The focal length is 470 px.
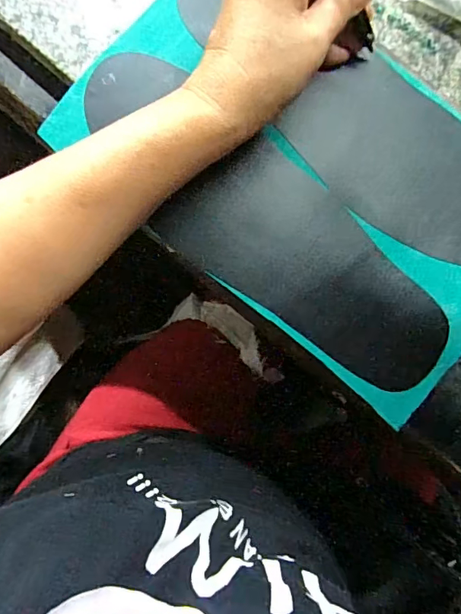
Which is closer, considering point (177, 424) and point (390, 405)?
point (390, 405)

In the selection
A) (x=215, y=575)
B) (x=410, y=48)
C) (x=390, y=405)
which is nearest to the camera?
(x=215, y=575)

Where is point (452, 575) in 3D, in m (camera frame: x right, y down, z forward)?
(0.181, 0.222, 0.391)

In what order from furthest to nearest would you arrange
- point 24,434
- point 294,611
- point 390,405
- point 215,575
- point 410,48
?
point 24,434 → point 410,48 → point 390,405 → point 215,575 → point 294,611

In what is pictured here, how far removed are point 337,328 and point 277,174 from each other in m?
0.108

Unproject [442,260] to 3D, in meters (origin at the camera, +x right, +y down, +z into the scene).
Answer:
(0.137, -0.030, 0.320)

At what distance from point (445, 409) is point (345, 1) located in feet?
0.926

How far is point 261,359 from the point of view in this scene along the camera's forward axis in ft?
1.716

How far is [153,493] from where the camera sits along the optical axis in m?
0.295

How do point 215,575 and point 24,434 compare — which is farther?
point 24,434

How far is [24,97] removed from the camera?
1.102 feet

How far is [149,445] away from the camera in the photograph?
42.8cm

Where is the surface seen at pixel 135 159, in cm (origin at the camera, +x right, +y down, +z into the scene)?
(-5.0, -7.6, 24.5)

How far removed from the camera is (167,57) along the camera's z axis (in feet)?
1.011

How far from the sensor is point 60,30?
32.4 centimetres

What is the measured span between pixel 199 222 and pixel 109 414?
257 mm

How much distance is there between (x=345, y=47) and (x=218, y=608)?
1.095ft

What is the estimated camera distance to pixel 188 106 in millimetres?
253

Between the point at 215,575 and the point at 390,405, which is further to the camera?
the point at 390,405

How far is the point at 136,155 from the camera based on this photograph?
24.5 centimetres

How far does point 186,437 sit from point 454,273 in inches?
10.68

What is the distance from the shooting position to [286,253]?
0.313m

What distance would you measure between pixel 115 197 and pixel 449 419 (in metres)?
0.290
